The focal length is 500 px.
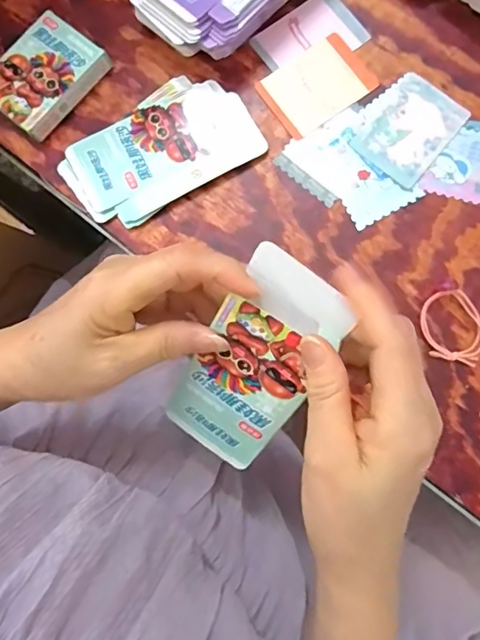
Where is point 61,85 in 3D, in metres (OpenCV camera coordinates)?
(-0.145, -0.194, 0.404)

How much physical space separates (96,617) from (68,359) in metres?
0.112

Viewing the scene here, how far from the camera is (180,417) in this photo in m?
0.333

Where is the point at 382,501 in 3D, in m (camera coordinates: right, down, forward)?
(0.065, 0.080, 0.230)

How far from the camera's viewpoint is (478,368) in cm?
37.5

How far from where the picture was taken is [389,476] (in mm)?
226

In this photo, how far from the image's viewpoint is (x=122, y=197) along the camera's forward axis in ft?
1.341

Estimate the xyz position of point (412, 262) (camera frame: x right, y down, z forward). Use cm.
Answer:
(13.8, -4.7, 38.4)

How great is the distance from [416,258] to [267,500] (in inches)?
9.14

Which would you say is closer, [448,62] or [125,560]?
[125,560]

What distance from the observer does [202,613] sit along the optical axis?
259 mm

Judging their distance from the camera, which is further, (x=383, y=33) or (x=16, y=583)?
(x=383, y=33)

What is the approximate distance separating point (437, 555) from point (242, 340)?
33.5cm

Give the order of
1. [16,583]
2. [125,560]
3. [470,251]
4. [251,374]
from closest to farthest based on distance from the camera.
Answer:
[16,583] → [125,560] → [251,374] → [470,251]

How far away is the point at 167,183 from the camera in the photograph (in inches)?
15.86

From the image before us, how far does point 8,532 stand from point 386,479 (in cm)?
16.3

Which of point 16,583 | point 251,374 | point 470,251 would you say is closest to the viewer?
point 16,583

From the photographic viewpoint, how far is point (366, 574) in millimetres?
252

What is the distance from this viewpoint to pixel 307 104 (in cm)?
40.0

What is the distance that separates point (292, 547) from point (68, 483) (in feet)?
0.677

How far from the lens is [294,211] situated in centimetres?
39.9

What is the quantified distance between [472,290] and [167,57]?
324 mm

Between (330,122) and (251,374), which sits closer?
(251,374)
